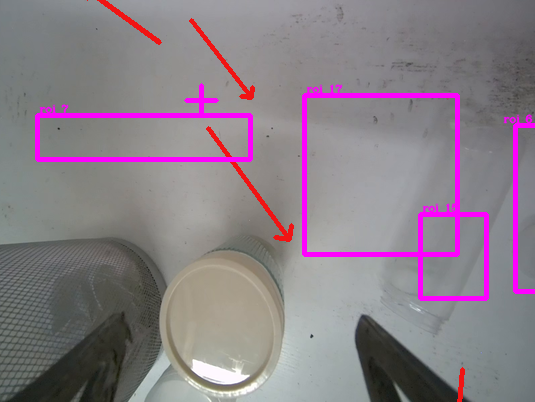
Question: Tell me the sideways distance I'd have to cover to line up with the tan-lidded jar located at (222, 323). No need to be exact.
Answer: left: 11 millimeters

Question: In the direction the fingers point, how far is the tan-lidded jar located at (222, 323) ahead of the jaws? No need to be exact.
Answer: about 30 millimeters

